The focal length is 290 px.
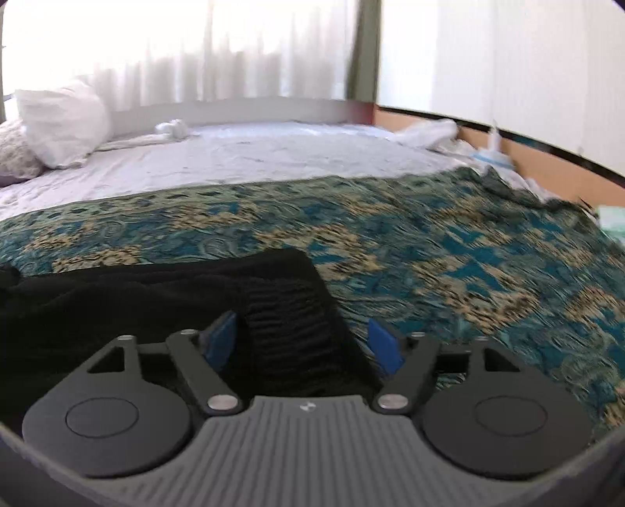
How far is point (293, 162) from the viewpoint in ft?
2.01

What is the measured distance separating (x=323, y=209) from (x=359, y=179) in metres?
0.17

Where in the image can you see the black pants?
(156, 289)

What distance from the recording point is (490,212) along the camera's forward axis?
0.37 m

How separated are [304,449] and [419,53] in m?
1.45

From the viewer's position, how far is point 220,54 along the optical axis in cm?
119.5

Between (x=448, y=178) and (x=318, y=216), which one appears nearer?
(x=318, y=216)

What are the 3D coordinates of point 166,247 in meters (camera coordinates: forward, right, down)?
(0.270, -0.144, 0.000)

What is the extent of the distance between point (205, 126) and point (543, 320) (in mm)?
1477

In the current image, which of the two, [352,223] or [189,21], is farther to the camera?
[189,21]

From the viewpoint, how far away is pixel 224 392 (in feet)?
0.20

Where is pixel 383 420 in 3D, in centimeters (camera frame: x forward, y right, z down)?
(5.0, 1.5, 3.5)

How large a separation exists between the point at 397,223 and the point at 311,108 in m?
1.37

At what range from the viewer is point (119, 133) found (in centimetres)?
115.9

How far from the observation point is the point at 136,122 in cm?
117.8

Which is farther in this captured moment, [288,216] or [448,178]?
[448,178]

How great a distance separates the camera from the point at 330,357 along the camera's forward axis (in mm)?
128

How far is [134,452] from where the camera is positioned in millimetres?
35
